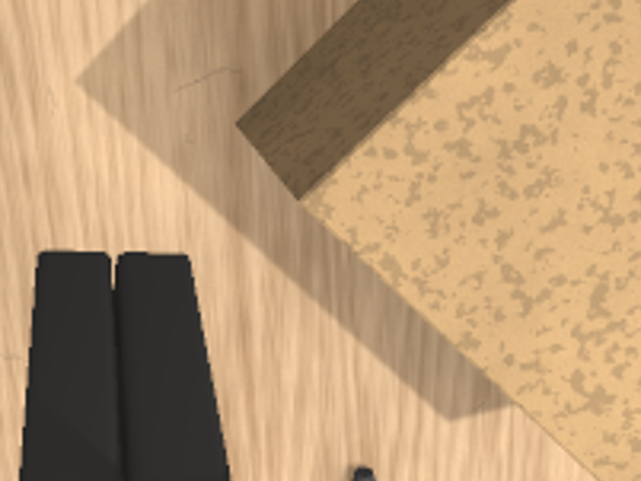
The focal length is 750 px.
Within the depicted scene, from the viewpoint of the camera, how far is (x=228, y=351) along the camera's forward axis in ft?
0.988

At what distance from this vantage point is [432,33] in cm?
19.8

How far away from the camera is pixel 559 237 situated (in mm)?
203

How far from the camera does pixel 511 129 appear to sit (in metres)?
0.190

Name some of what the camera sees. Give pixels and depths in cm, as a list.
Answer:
- box [556,259]: 20.5 cm

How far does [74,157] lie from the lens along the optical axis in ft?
0.851
